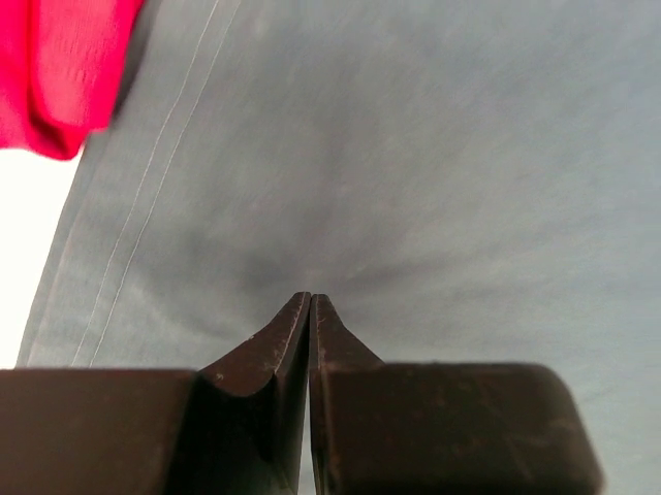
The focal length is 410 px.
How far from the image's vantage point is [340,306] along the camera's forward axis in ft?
0.407

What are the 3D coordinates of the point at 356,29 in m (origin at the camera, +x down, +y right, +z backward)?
(-0.076, 0.010, -0.136)

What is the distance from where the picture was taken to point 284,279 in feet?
0.532

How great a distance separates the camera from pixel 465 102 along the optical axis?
0.149 meters

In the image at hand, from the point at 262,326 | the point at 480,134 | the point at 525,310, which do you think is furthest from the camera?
the point at 525,310

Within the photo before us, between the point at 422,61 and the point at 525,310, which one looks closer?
the point at 422,61

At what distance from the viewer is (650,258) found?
7.25 inches

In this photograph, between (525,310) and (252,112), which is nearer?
(252,112)

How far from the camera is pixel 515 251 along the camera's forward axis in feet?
0.567

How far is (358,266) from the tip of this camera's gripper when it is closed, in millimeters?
27

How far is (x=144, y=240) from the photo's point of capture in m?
0.149

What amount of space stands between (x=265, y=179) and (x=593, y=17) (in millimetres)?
133

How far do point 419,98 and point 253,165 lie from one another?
0.065m

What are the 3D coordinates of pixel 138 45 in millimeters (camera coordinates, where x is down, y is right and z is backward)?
(-67, -60, -128)

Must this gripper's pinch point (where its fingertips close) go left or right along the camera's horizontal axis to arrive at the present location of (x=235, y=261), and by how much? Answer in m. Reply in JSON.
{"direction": "left", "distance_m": 0.029}

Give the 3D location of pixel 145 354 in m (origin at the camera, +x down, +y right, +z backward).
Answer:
(0.041, -0.074, -0.164)

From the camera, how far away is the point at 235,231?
0.153 meters

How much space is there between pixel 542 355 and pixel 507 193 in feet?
0.281

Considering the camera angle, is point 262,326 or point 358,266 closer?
point 262,326

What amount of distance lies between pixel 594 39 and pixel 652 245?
9.7 cm

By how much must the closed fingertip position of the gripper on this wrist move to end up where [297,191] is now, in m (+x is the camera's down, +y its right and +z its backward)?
(-0.040, -0.005, -0.002)

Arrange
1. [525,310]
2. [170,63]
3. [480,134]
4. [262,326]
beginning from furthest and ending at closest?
[525,310]
[480,134]
[170,63]
[262,326]

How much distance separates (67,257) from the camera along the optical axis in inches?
5.78

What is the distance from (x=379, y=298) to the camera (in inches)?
6.73

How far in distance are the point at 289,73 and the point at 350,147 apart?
33 mm

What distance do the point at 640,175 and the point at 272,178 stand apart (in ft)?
0.509

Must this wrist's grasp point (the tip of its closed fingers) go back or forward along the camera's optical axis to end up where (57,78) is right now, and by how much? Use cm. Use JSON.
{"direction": "back", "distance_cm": 4.0}
